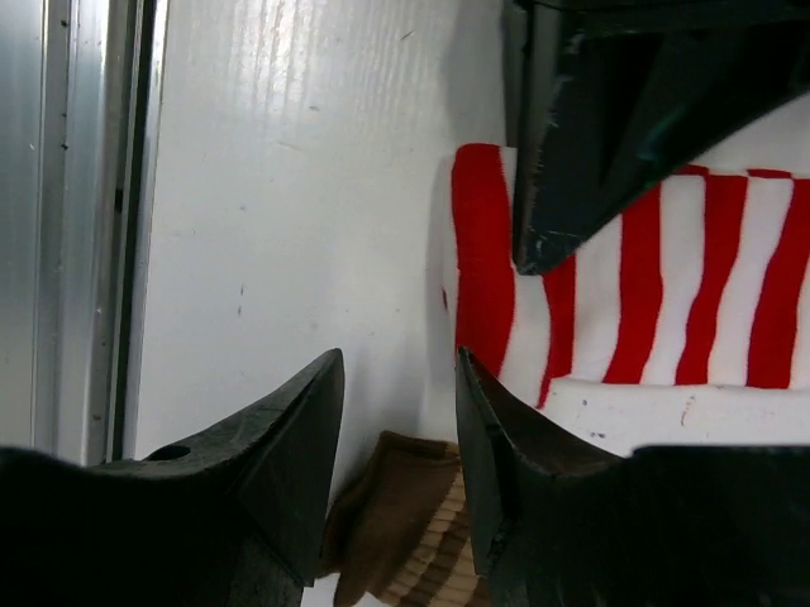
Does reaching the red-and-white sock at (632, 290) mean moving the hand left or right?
right
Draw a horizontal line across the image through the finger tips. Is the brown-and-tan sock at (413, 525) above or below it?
below
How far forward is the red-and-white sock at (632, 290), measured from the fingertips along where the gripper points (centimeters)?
roughly 4 centimeters
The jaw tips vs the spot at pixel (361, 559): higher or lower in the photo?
higher
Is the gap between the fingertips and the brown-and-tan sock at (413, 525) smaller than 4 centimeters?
no
